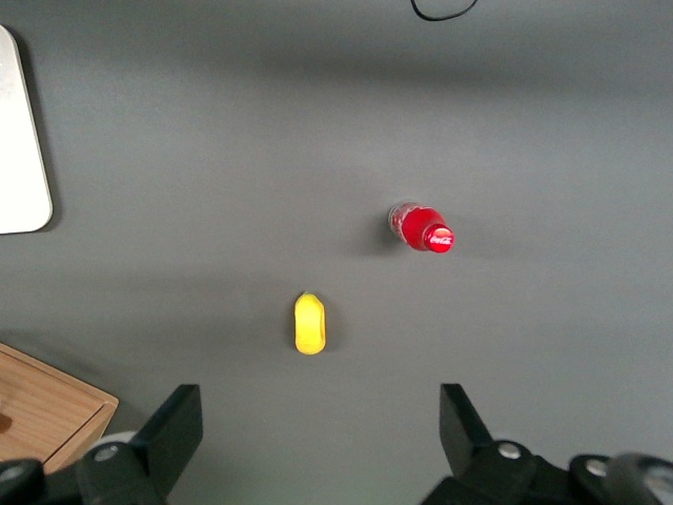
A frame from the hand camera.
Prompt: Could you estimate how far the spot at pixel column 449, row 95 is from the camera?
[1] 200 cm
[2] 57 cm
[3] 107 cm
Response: 2

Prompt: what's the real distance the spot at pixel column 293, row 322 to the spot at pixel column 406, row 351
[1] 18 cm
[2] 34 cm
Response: 1

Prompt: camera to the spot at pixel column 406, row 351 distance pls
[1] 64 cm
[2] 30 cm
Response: 1

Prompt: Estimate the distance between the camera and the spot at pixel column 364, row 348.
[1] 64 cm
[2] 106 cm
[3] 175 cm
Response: 1

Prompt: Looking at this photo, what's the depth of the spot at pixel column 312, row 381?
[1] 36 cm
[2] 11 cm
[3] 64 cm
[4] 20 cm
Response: 3

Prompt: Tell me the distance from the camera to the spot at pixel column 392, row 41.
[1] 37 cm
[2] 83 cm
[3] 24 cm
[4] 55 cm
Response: 4

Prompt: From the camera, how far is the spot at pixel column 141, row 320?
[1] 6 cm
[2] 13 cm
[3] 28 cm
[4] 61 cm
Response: 4

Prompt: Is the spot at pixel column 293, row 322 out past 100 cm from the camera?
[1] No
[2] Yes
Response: 1

